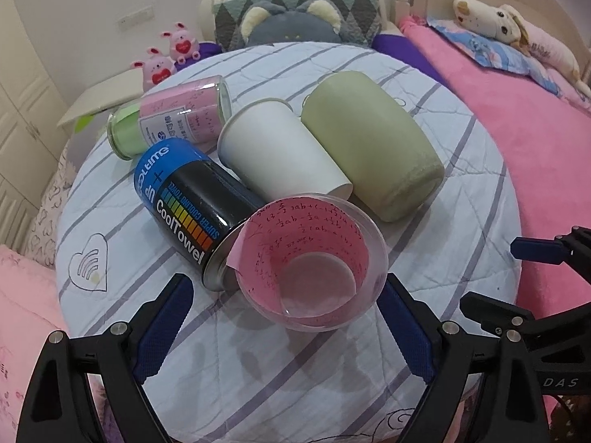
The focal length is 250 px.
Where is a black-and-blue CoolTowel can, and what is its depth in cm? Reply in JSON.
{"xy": [191, 204], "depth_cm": 13.7}
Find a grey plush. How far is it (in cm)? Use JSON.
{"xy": [288, 21], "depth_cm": 67.6}
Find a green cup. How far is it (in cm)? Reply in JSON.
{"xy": [370, 143], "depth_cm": 14.9}
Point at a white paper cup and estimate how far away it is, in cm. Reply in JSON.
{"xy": [280, 147], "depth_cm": 15.7}
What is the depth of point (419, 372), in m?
0.06
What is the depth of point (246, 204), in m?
0.14
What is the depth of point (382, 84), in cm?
27.7
